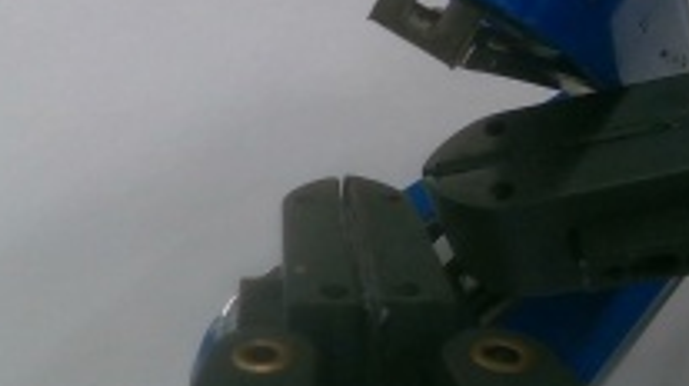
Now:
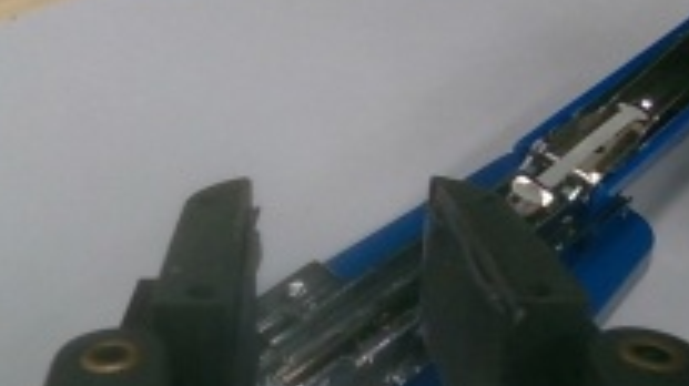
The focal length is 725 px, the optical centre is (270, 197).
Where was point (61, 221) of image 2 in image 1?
[76, 169]
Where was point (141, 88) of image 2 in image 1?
[159, 23]
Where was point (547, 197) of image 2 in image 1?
hidden
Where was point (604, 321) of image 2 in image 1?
hidden
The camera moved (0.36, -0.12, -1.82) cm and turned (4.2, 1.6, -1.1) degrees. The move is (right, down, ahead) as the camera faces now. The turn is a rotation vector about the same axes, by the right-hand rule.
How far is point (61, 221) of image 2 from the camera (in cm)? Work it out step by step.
Same point in image 1: (76, 169)
Lens distortion: small
Without the rotation = (76, 169) rotated by (-4.2, -1.6, 1.1) degrees = (54, 218)
Parallax in x = 54 - 61 = -7 px, too small to triangulate
Depth by eye ≈ 19.6 cm
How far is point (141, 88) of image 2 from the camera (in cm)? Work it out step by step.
Same point in image 1: (159, 23)
Lens distortion: small
Without the rotation = (159, 23) rotated by (-4.2, -1.6, 1.1) degrees = (143, 75)
Parallax in y = 75 - 88 = -13 px
Pixels from centre = 75 - 197 = -122 px
Depth = (focal length × move down - pixels from centre × move ahead) / parallax = (725 × (-0.12) - (-122) × (-1.82)) / (-13) = (-87 - 222.04) / (-13) = -309.04 / (-13) = 23.8 cm
